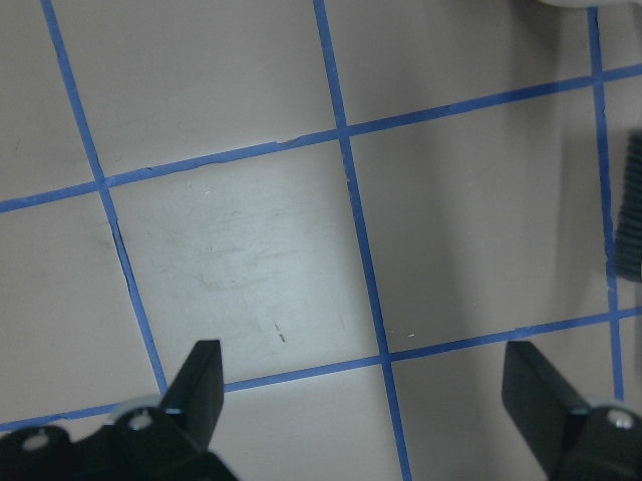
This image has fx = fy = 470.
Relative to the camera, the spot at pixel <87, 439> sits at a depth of 10.0 cm.
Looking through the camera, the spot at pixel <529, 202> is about 46.0 cm away.
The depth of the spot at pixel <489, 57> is 43.1 cm.
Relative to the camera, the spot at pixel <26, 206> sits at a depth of 46.3 cm.
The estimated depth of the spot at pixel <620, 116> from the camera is 44.1 cm.
